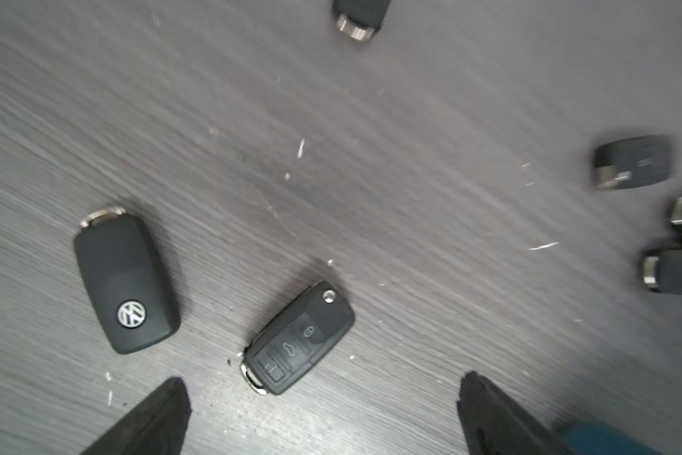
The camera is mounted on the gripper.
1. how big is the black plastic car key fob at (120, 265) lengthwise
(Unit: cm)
7.1 centimetres.
